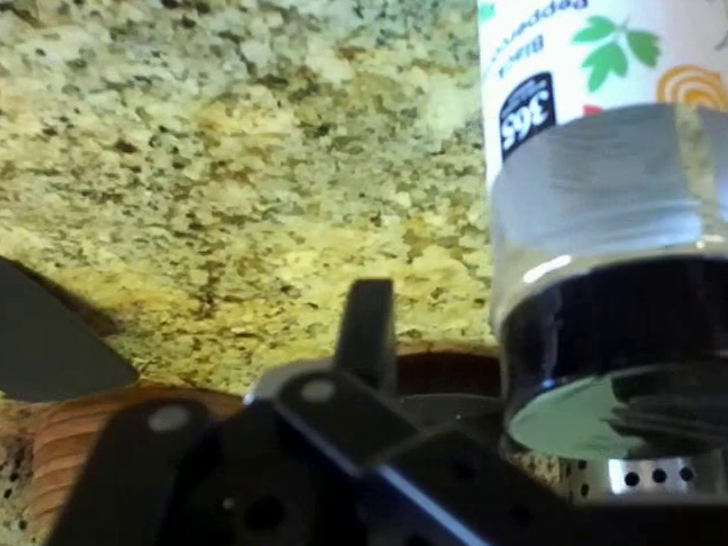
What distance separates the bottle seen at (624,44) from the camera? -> approx. 18.3cm
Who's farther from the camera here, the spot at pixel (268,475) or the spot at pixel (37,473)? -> the spot at pixel (37,473)
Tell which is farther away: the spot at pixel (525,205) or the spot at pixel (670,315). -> the spot at pixel (525,205)
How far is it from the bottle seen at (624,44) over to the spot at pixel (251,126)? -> approx. 18.8cm
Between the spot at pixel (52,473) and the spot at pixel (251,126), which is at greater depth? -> the spot at pixel (52,473)
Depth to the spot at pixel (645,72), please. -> approx. 17.8cm
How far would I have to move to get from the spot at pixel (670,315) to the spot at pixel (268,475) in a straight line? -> approx. 8.3cm
